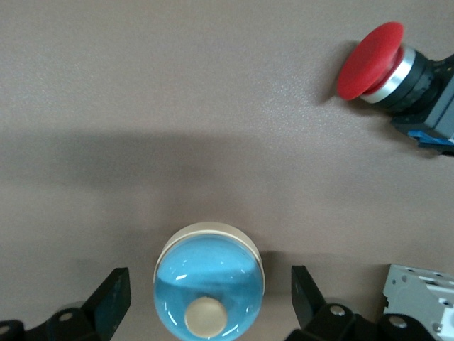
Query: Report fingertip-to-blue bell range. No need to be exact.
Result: Distance from the fingertips to the blue bell: 3 cm.
